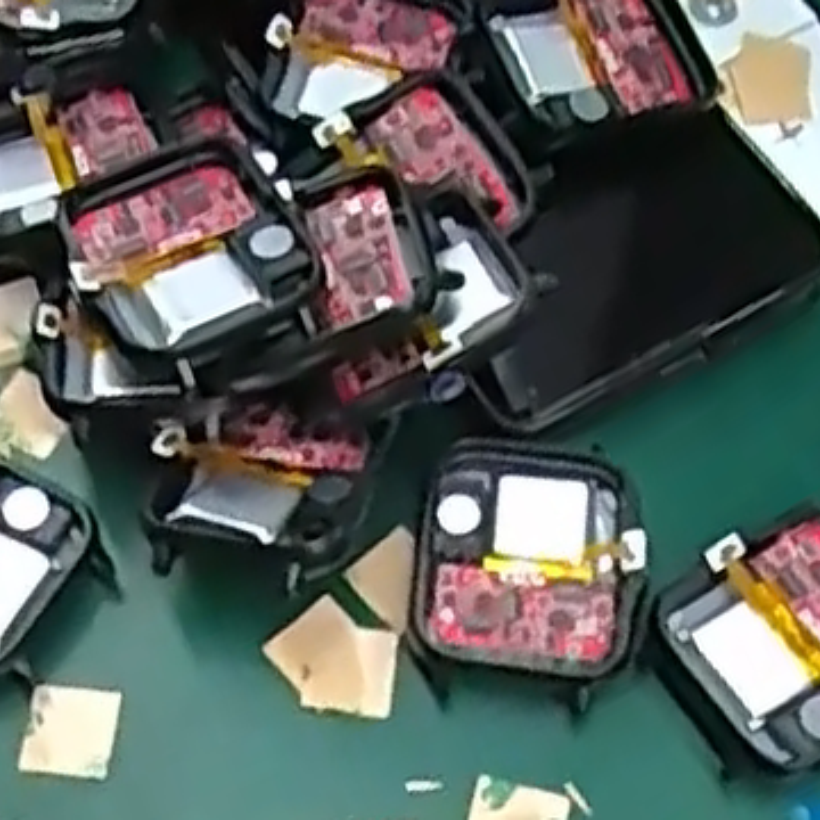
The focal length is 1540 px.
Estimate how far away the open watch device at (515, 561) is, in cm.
26.4
